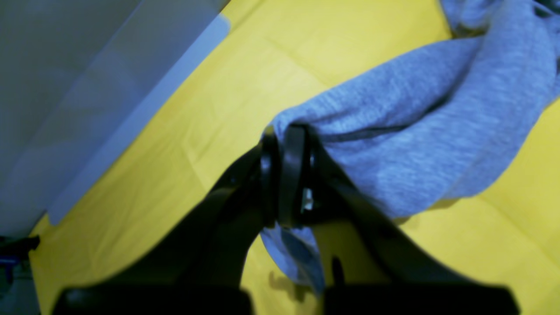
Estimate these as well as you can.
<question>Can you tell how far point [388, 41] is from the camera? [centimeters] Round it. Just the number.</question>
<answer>27</answer>
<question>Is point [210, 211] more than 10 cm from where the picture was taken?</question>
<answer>No.</answer>
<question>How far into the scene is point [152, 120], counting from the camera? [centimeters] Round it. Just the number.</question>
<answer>41</answer>
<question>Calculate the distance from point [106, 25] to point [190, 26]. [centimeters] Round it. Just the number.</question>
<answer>12</answer>
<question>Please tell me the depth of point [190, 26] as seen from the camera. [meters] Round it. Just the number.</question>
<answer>0.40</answer>
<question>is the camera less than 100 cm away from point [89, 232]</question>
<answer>Yes.</answer>
